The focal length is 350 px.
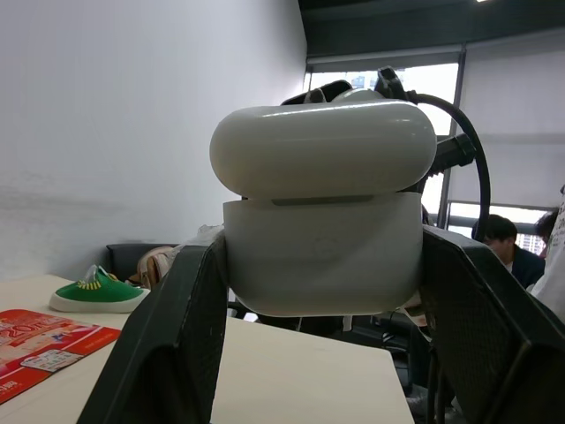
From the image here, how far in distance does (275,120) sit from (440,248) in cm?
5.0

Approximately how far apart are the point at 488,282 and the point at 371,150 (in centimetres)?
3.5

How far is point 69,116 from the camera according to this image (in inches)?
34.93

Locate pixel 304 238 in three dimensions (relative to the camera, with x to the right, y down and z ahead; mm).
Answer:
(7, 6, 87)

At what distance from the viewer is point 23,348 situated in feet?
1.501

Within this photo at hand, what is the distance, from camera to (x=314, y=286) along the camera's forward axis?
88 millimetres

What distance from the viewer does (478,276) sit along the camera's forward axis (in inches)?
2.59

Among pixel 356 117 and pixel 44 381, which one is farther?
pixel 44 381

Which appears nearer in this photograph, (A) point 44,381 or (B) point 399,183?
(B) point 399,183

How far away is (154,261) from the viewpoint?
103.3cm

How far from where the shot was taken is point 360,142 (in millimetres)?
77

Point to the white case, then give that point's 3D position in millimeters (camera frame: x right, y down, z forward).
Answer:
(321,212), at (11, 0, 87)

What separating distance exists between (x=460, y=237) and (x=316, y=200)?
0.118ft

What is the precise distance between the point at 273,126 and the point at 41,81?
38.13 inches

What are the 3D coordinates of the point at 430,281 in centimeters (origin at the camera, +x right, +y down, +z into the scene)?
(3.9, 1.7, 8.7)

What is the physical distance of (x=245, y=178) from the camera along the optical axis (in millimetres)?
82

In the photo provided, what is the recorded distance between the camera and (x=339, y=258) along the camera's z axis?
87mm

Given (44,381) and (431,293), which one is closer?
(431,293)
